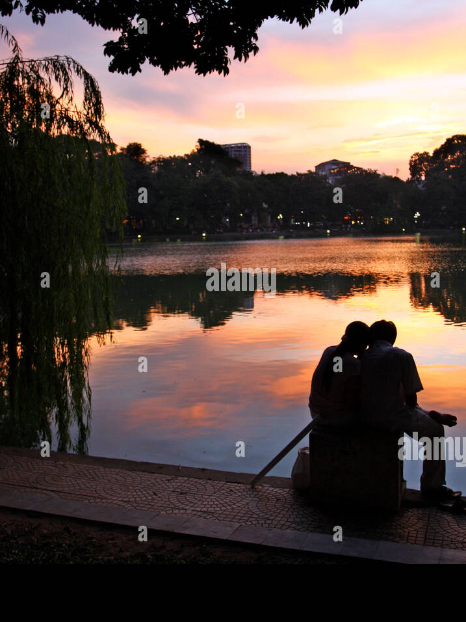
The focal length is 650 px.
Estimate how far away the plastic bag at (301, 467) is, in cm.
573.0
